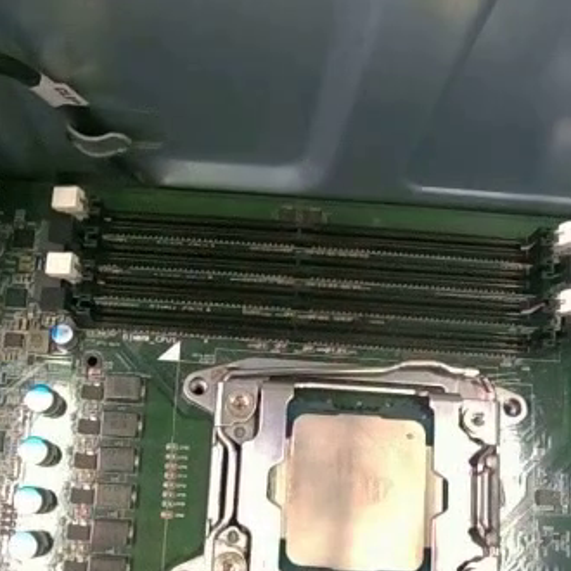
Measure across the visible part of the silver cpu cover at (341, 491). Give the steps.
True size ≈ 8.3 cm
Edge pixels: (210, 484), (500, 500)
Size in the image = √((500 - 210)² + (500 - 484)²) = 290 px
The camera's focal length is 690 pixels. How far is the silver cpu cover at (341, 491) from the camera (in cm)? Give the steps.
Depth = focal length × true size / size in the image = 690 × 8.3 / 290 = 19.7 cm
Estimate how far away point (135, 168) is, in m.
0.212
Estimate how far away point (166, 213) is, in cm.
20.9
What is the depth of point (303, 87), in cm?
16.7
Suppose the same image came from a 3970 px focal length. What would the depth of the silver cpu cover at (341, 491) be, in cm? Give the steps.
Depth = focal length × true size / size in the image = 3970 × 8.3 / 290 = 113.6 cm
